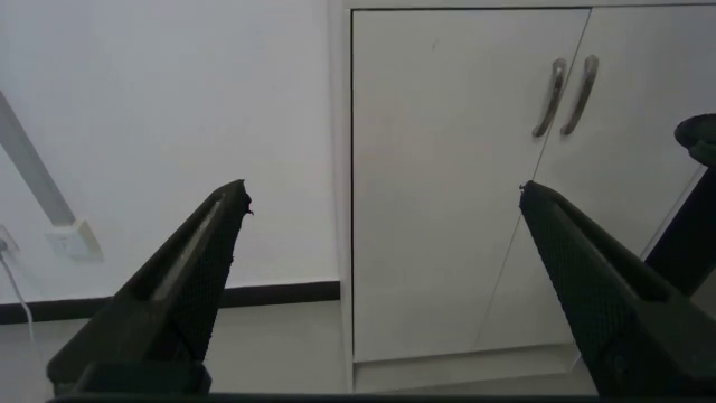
Looking at the shut cabinet doors at column 449, row 191 and pixel column 452, row 268, what sits nearer the lens is the shut cabinet doors at column 449, row 191.
The camera depth at pixel column 482, row 35 is 0.323 m.
The range from the camera to pixel column 354, row 137 is 0.359 m.
Measured from the camera, the closer of pixel column 41, row 204 and pixel column 435, row 33 is pixel column 435, row 33.
Weighing pixel column 643, row 179 against pixel column 197, row 165 for camera distance, the nearer is pixel column 643, row 179.
The shut cabinet doors at column 449, row 191 and pixel column 197, row 165 sit about 0.432 m from each other.
A straight line from pixel column 643, row 179 to pixel column 435, row 33 would be 0.331 m long.
